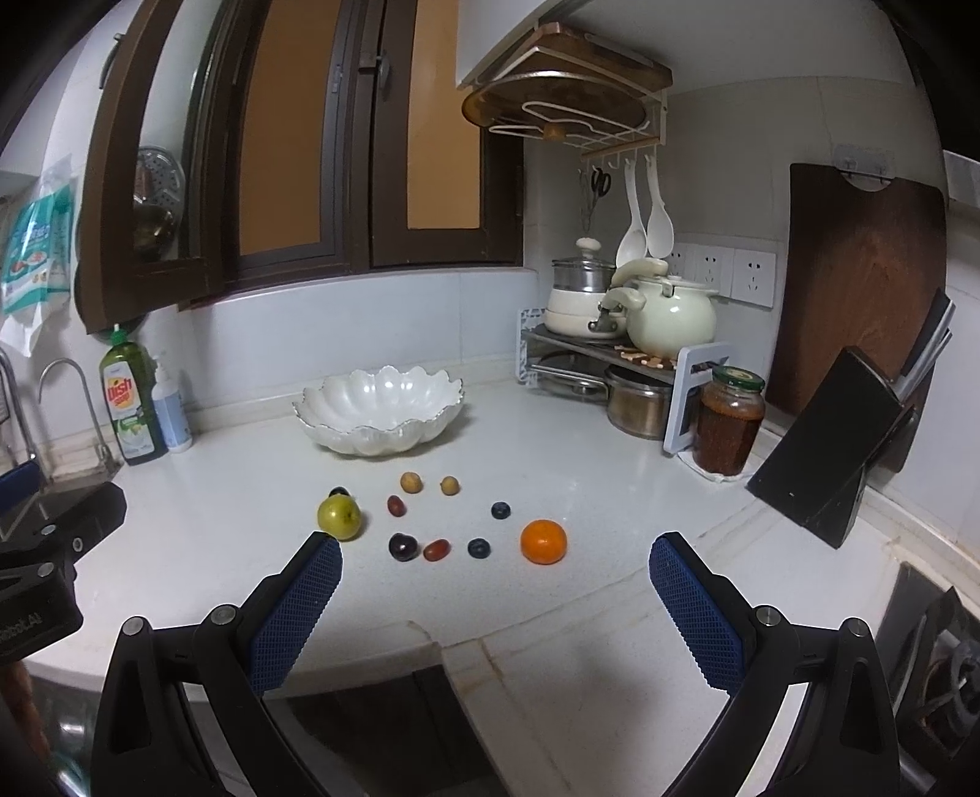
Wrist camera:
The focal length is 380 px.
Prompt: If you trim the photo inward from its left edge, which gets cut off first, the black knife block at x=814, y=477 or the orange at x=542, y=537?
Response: the orange

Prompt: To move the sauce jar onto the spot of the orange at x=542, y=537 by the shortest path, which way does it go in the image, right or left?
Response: left

